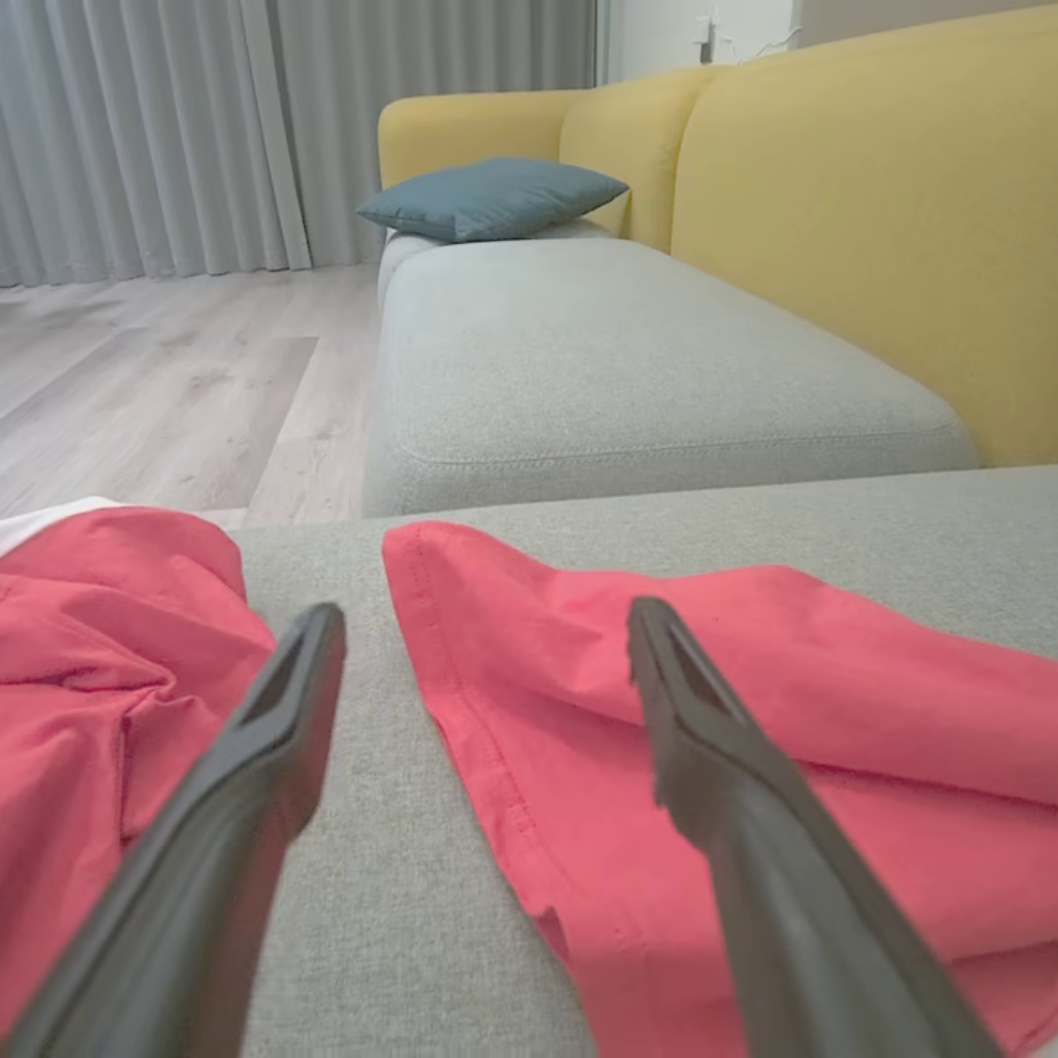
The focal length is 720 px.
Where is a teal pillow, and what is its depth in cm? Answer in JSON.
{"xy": [490, 199], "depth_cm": 156.5}
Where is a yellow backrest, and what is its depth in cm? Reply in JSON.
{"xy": [1011, 219], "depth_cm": 63.7}
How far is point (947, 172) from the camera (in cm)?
71.4
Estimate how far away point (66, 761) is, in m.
0.211
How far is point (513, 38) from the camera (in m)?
3.156
